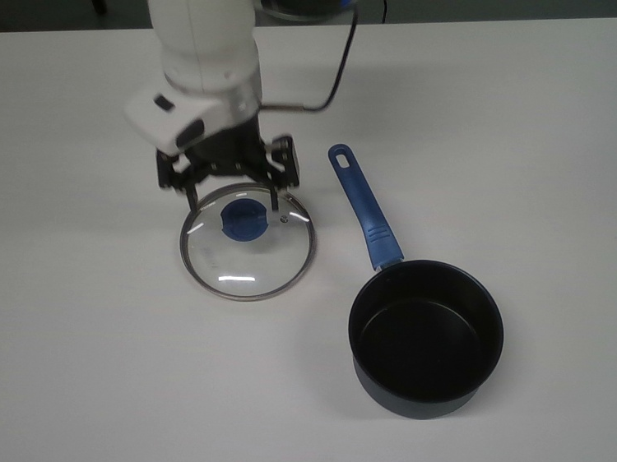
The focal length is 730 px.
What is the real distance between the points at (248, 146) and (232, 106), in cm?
7.2
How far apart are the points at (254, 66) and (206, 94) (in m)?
0.05
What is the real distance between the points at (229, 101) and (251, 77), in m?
0.03
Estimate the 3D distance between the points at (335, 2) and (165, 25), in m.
0.16
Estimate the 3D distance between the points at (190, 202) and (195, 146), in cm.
11.4
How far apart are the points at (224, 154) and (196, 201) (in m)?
0.13
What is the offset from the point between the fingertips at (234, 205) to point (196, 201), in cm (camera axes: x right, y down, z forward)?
-4.1, -0.2, -1.2
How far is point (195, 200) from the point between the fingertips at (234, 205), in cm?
4.4
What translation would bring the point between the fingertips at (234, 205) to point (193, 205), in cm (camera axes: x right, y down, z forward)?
-4.3, 0.3, -1.8
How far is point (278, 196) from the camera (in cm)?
83.6
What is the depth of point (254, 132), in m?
0.74
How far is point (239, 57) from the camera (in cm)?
63.9
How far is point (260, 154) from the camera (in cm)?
76.9
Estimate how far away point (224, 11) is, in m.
0.59
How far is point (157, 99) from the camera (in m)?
0.66
